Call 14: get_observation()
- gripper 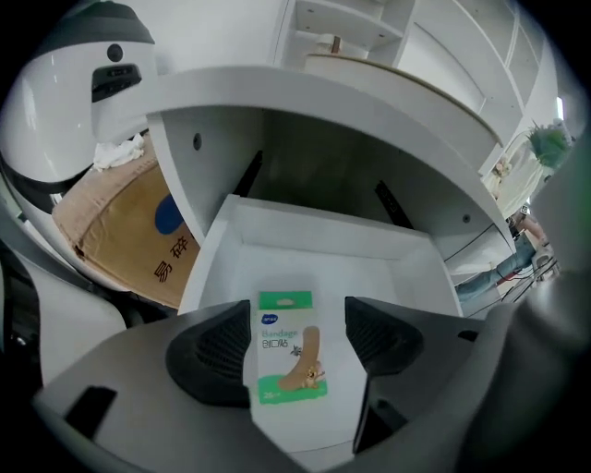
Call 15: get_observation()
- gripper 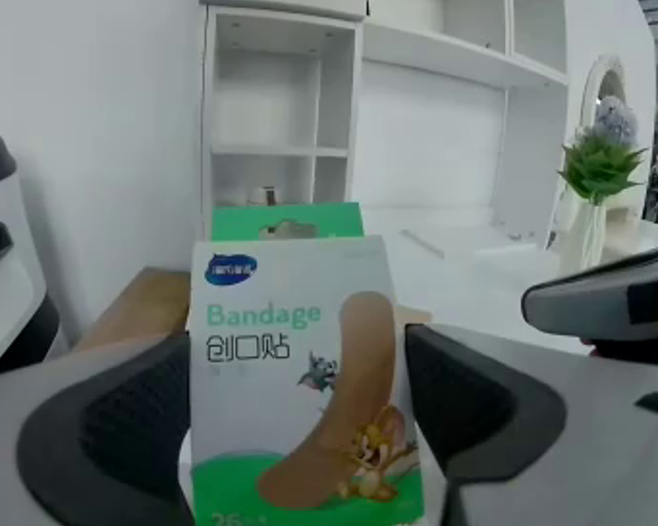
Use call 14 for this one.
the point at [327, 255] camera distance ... 8.6 inches
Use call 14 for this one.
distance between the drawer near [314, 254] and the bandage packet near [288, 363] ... 5.9 inches
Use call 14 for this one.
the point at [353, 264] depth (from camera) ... 8.6 inches
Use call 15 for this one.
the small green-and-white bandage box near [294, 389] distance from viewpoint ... 3.4 inches
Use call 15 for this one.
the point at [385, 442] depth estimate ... 3.4 inches
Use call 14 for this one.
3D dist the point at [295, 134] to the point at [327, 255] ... 14.7 inches
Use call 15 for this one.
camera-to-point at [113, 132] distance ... 21.3 inches
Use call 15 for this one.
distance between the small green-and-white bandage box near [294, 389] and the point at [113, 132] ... 30.2 inches
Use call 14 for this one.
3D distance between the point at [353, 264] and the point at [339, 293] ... 2.2 inches
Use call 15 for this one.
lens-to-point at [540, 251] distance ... 33.6 inches
